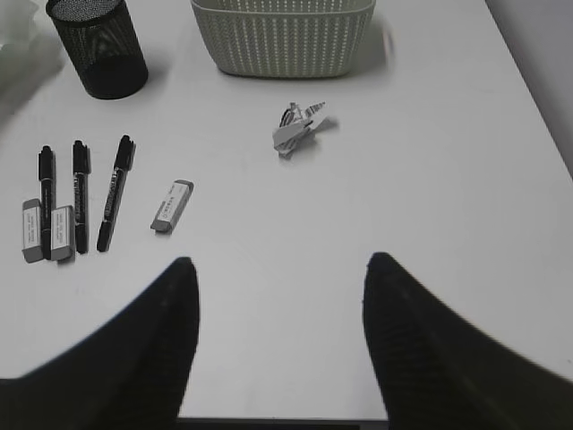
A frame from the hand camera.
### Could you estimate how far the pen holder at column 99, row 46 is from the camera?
46.1 cm

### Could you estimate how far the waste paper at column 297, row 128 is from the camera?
43.3 cm

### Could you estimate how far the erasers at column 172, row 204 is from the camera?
40.0 cm

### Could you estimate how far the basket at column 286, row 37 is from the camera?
46.7 cm

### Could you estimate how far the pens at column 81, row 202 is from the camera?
41.1 cm

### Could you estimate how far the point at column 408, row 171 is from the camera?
42.6 cm

